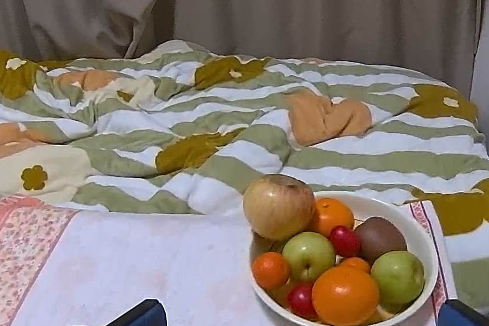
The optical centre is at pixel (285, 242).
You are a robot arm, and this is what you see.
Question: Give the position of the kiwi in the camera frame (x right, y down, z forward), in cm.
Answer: [8.5, 3.4, 45.7]

